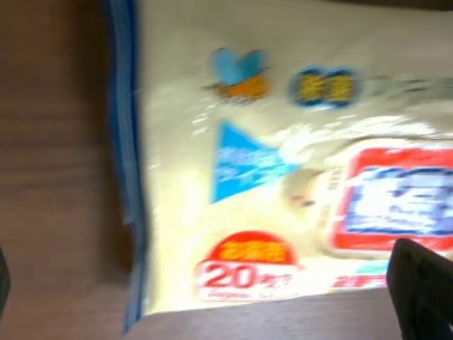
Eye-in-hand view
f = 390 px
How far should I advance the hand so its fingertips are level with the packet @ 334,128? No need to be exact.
The packet @ 334,128 is 4 cm ahead.
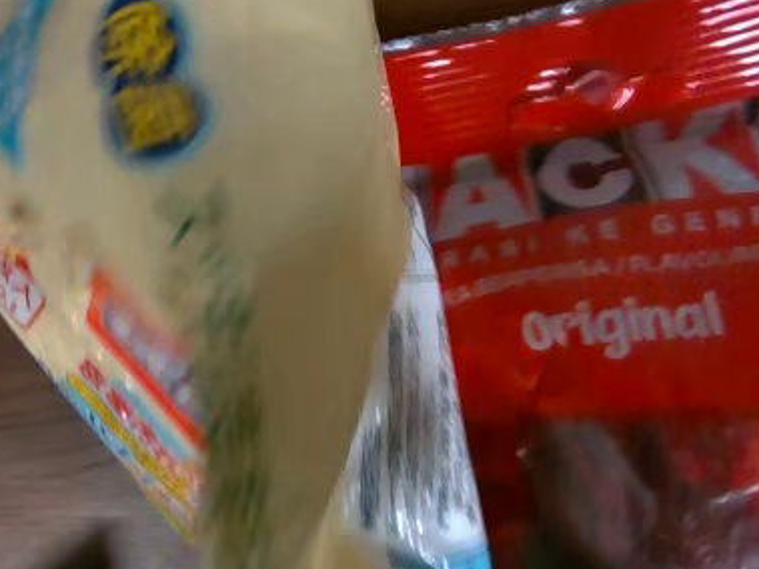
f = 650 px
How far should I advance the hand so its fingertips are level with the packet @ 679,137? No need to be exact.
The packet @ 679,137 is 4 cm ahead.
